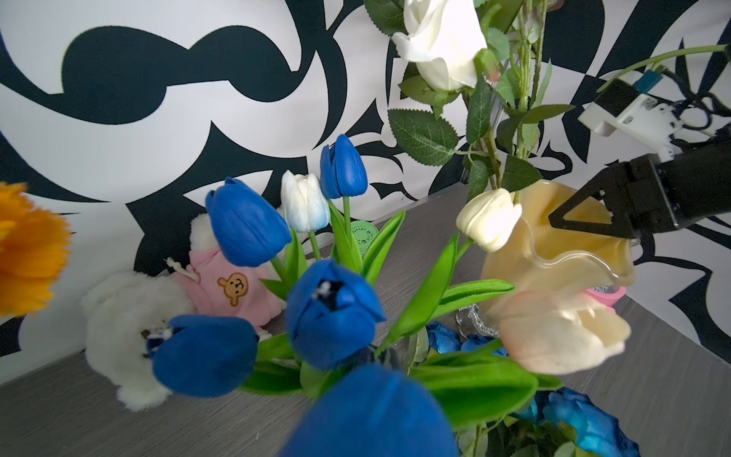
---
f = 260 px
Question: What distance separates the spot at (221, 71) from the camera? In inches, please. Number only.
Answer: 11.6

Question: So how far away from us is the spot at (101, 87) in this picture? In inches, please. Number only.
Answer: 9.6

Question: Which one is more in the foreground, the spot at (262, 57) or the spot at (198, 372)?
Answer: spot at (198, 372)

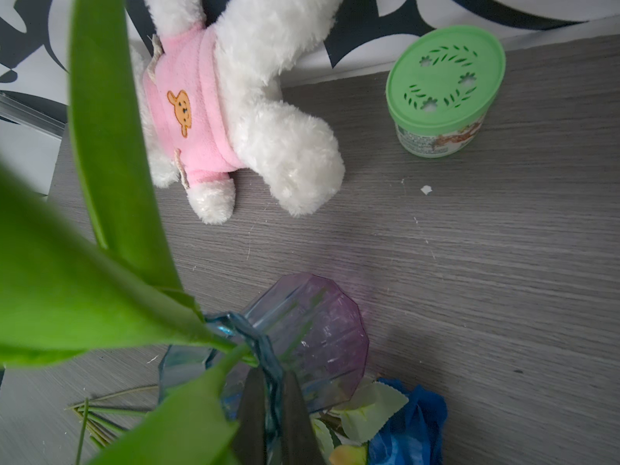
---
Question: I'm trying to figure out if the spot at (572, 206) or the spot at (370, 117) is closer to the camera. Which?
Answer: spot at (572, 206)

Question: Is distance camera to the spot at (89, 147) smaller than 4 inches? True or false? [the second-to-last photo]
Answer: false

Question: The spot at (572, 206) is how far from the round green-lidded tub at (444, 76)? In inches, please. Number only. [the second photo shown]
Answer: 4.5

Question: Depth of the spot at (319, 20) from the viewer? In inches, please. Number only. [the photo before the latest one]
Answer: 12.9

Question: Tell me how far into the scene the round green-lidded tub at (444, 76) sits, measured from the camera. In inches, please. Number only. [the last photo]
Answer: 7.1

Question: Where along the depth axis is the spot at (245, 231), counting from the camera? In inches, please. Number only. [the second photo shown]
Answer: 11.3

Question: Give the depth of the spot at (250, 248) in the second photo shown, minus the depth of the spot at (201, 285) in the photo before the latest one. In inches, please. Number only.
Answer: -1.8

